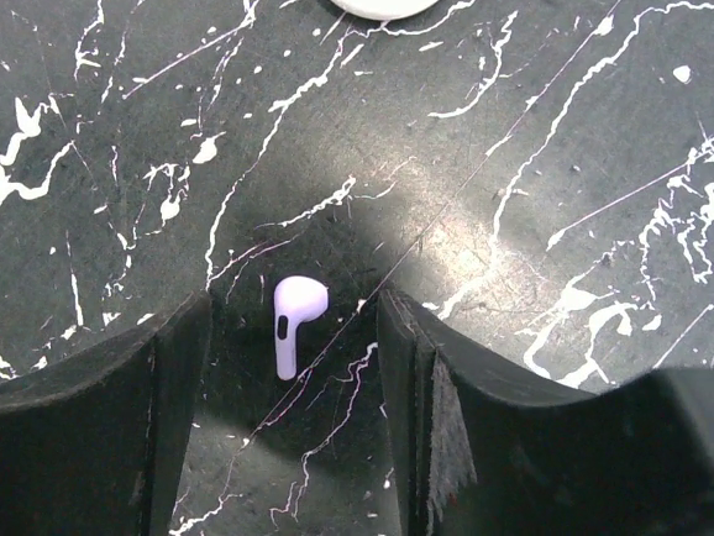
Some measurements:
**Question:** Tell the distance of the fingers tips to the earbud.
**Answer:** roughly 5 millimeters

